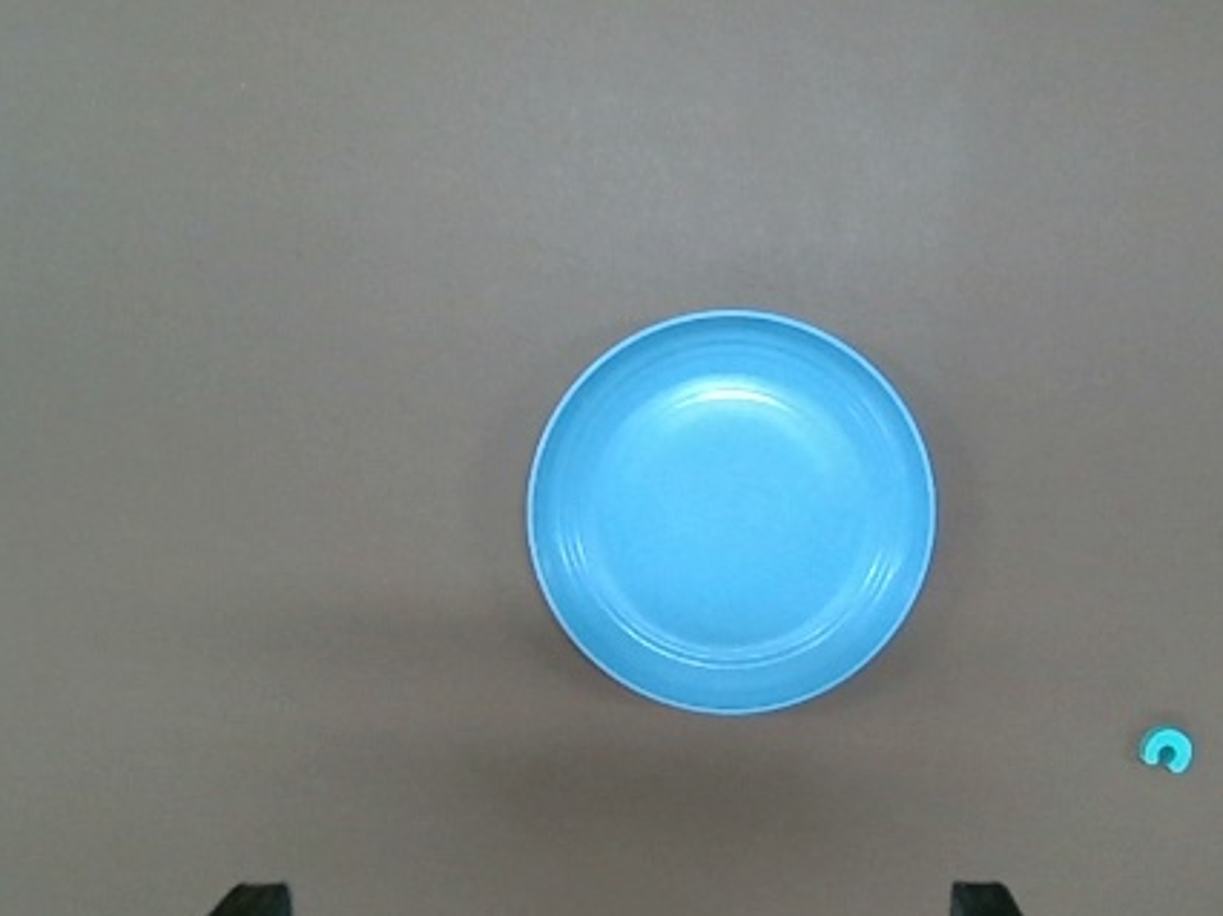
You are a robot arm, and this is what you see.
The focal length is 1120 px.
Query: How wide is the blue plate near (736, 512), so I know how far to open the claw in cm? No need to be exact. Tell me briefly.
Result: The blue plate near (736, 512): about 20 cm.
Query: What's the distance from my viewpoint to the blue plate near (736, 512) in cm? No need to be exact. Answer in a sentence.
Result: Its depth is about 56 cm.
